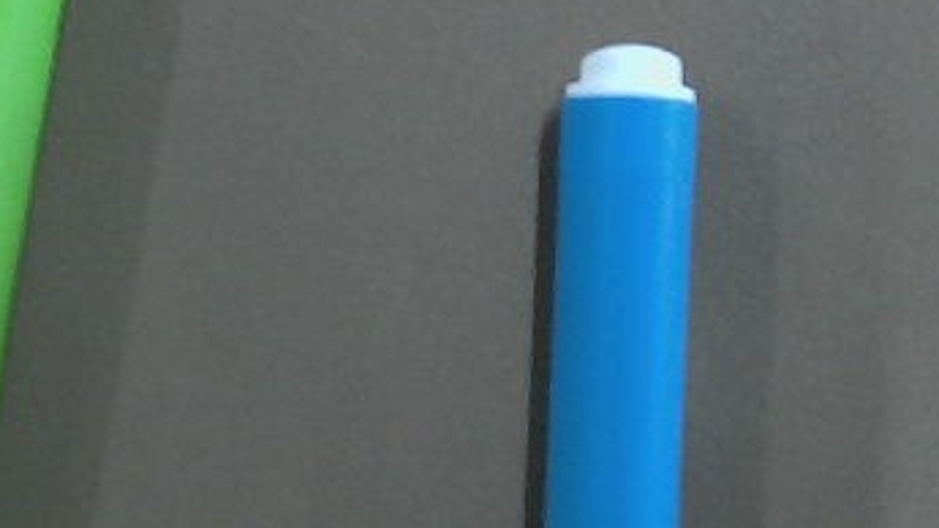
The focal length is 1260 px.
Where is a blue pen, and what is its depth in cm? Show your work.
Pixel: (624, 434)
Opposite edges: (548, 427), (681, 432)
Size in pixels = √((681 − 548)² + (432 − 427)²) = 133 px
Physical size ≈ 1.5 cm
Distance from the camera = focal length × physical size / size in pixels = 1260 × 1.5 / 133 = 14.2 cm
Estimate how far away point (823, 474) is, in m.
0.155
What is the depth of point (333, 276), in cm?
15.4
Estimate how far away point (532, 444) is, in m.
0.154
